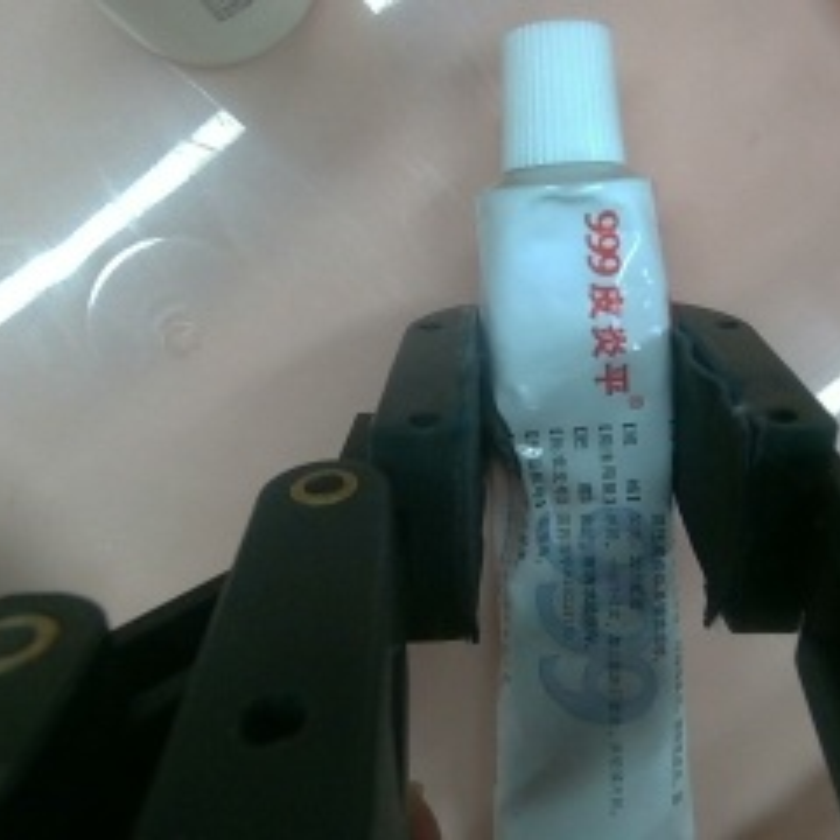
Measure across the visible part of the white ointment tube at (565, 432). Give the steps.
Actual size ~ 2.0 cm
Edge pixels: (498, 434), (669, 429)
Size in pixels = sqrt((669 - 498)**2 + (434 - 429)**2) = 171 px
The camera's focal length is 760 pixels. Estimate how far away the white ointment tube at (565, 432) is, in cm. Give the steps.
Distance from the camera = focal length * actual size / size in pixels = 760 * 2.0 / 171 = 8.9 cm
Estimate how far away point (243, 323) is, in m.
0.105
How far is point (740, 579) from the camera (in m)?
0.078
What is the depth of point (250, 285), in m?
0.105
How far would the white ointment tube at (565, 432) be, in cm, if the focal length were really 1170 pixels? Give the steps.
Distance from the camera = focal length * actual size / size in pixels = 1170 * 2.0 / 171 = 13.7 cm
